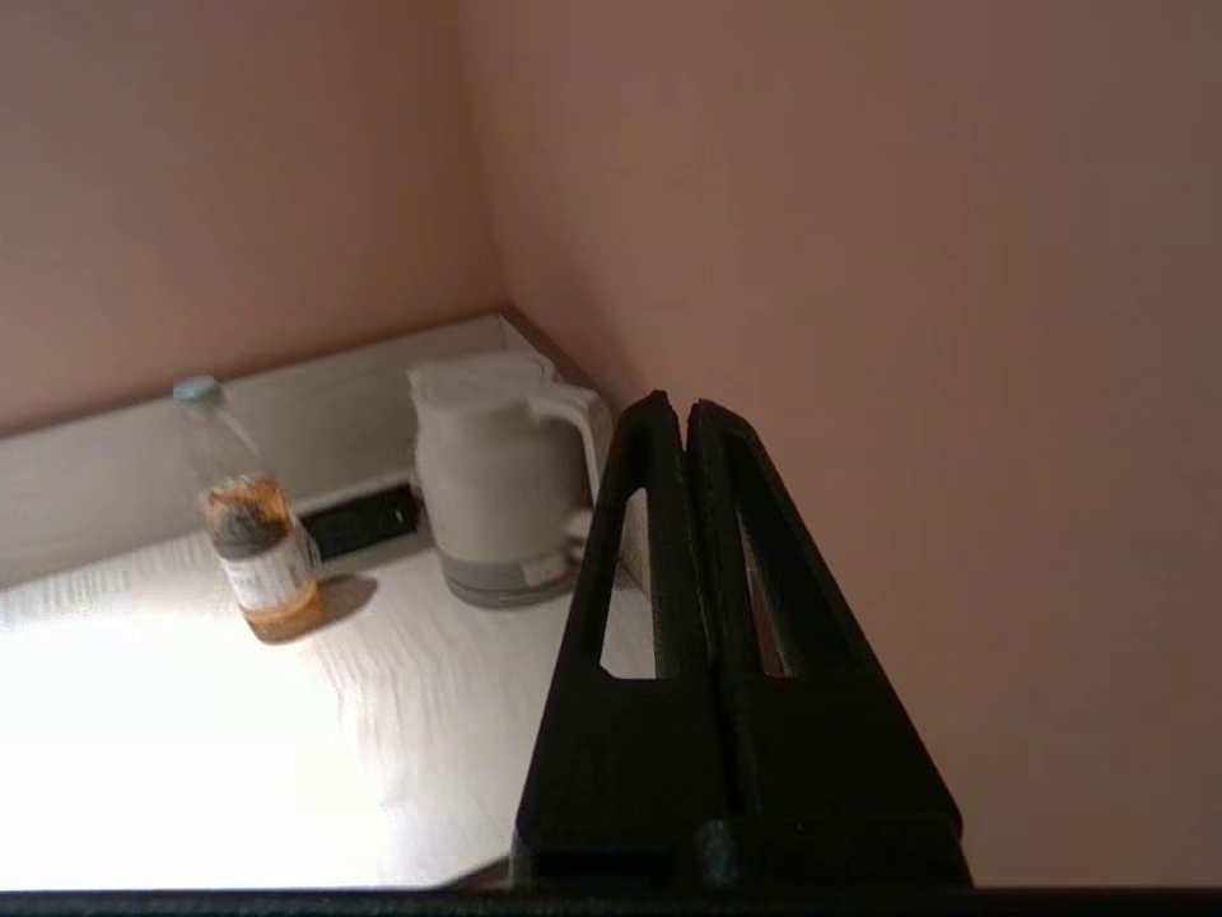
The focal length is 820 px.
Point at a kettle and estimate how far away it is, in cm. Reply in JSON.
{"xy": [511, 424], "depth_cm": 62.7}
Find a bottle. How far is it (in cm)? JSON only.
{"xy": [261, 549], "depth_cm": 65.2}
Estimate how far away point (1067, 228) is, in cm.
25.3
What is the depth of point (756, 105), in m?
0.380
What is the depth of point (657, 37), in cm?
44.3
